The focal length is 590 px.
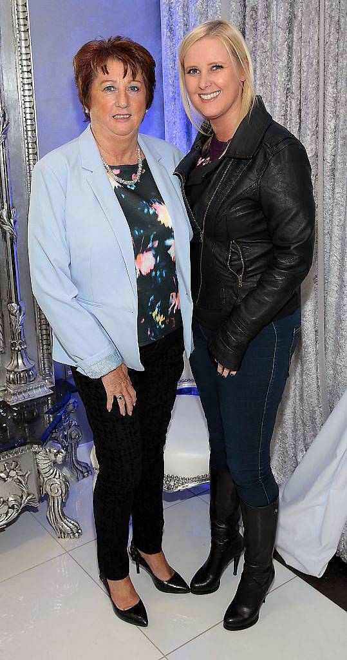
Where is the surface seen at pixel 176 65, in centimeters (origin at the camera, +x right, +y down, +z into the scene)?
(1, -113, 254)

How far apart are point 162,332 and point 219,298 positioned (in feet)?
0.60

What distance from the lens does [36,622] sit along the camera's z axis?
1.87 meters

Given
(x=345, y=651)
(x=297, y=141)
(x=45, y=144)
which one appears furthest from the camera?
(x=45, y=144)

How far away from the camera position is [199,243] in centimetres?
161

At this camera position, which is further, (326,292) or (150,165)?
(326,292)

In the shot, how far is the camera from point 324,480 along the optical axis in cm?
205

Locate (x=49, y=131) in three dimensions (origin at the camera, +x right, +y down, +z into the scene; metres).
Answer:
(-0.51, -0.81, 2.43)

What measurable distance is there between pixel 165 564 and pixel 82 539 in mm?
433

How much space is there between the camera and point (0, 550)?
7.29 feet

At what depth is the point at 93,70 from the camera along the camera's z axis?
1.43 meters

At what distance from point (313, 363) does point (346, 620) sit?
83cm

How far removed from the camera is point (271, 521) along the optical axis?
1.74 m

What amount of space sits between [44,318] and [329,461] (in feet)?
4.11

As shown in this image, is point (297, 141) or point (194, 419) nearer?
point (297, 141)

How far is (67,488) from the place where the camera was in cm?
226

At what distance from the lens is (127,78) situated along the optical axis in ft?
4.70

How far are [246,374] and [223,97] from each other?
2.33 feet

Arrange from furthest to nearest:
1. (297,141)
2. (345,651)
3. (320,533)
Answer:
(320,533) → (345,651) → (297,141)

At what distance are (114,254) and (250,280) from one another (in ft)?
1.18

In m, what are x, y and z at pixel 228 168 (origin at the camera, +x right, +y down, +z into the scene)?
(0.14, -0.41, 1.50)

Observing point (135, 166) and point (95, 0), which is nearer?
point (135, 166)

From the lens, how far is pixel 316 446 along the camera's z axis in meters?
2.10
